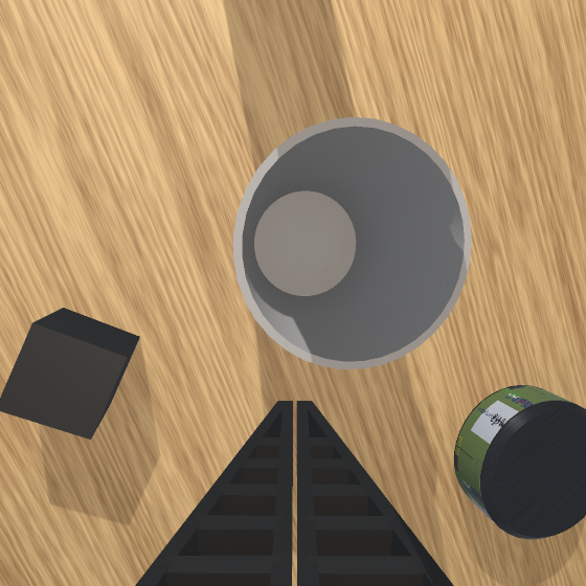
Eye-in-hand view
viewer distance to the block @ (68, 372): 18cm.
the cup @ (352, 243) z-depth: 24cm.
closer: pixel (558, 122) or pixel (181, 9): Pixel (181, 9).
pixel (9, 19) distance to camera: 19cm.
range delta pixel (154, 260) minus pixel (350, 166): 3cm.
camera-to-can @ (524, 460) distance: 24cm.
